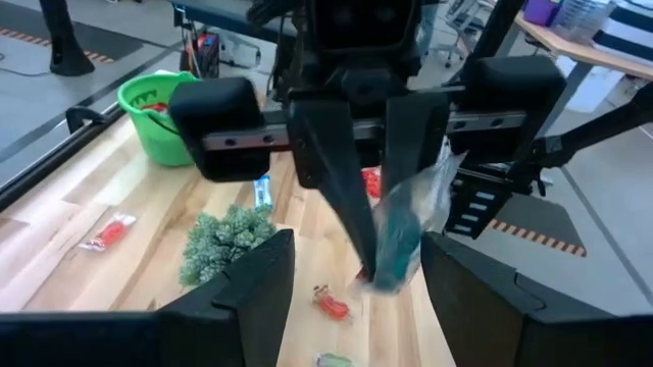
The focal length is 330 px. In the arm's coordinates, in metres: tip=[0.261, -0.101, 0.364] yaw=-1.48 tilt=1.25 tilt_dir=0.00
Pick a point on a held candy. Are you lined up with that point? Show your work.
Held candy: pixel (403, 229)
Spot straight below the gripper: below the image
Error right in the image ≈ 0.018 m
Error up in the image ≈ 0.011 m
Image right, in the arm's axes = (cos(yaw), sin(yaw)) = (cos(-1.48), sin(-1.48)) = (0.091, -0.996)
Image up, in the arm's axes = (-sin(yaw), cos(yaw)) = (0.996, 0.091)
Move = error right * image right + error up * image up = 0.018 * (0.091, -0.996) + 0.011 * (0.996, 0.091) = (0.013, -0.017) m
Target = tip + move = (0.261, -0.101) + (0.013, -0.017) = (0.274, -0.118) m
Distance to move = sqrt(0.013^2 + (-0.017)^2) = 0.021 m
Lined up (within 0.02 m)? 0.021 >= 0.02, so no
